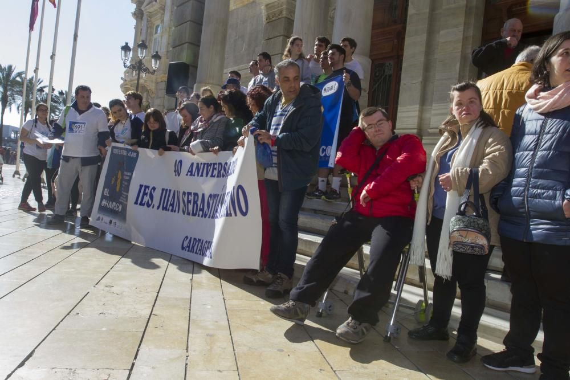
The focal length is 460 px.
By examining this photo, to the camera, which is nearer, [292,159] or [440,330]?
[440,330]

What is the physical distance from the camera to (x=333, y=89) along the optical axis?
5836 millimetres

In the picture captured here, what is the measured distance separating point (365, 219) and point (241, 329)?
124 centimetres

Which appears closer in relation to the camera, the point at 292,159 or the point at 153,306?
the point at 153,306

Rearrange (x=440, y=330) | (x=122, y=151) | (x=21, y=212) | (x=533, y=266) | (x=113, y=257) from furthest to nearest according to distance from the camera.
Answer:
1. (x=21, y=212)
2. (x=122, y=151)
3. (x=113, y=257)
4. (x=440, y=330)
5. (x=533, y=266)

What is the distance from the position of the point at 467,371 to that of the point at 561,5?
4.18 meters

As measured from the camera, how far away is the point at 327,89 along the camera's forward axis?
592cm

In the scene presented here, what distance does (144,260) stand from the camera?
505 centimetres

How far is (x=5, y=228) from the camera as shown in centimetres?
618

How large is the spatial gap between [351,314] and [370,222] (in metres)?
0.72

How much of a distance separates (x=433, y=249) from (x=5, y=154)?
185 feet

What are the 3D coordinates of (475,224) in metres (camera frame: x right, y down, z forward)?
(1.18, 0.21, 2.82)

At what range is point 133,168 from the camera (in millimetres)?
6328

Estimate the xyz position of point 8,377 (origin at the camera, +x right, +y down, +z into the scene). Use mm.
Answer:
(-1332, 903, 2199)

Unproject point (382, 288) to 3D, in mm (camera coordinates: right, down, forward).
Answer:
(682, 688, 3186)

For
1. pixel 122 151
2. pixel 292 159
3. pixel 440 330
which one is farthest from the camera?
pixel 122 151

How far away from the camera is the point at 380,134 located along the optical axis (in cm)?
358

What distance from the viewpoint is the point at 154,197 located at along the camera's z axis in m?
5.84

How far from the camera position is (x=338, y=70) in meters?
5.89

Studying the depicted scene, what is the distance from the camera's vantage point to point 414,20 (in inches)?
346

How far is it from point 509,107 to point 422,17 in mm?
5748

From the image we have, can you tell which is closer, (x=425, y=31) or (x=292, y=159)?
(x=292, y=159)

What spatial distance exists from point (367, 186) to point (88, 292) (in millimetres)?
2367
